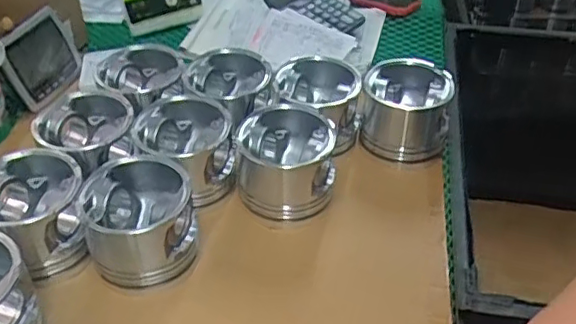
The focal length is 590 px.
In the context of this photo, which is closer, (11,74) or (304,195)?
(304,195)

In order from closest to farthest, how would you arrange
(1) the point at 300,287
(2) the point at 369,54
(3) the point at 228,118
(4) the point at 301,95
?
1. (1) the point at 300,287
2. (3) the point at 228,118
3. (4) the point at 301,95
4. (2) the point at 369,54

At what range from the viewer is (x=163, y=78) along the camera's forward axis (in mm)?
821

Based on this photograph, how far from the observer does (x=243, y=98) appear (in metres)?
0.779

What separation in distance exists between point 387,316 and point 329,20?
660 millimetres

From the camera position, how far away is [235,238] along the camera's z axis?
0.690 meters

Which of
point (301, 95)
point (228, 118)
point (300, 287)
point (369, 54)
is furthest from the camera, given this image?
point (369, 54)

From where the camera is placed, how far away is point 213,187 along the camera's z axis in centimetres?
71.8

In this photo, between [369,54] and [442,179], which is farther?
[369,54]

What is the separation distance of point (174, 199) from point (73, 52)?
47.7 cm

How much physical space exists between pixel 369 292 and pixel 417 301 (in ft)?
0.170

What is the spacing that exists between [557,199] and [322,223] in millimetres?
1781

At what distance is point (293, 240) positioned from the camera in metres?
0.703

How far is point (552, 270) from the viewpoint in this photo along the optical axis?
5.239ft

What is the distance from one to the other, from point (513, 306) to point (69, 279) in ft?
1.826

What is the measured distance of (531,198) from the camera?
2138 mm

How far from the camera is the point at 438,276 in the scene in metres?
0.665

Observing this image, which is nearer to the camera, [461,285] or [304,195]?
[304,195]

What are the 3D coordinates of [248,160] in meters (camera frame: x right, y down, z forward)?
(-0.044, -0.002, 0.666)

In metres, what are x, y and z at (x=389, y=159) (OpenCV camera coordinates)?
(0.141, -0.003, 0.822)

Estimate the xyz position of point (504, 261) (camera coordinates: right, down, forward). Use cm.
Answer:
(59.2, 27.2, 161.7)

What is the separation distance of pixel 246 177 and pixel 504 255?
116.6cm

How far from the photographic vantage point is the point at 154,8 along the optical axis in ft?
3.586
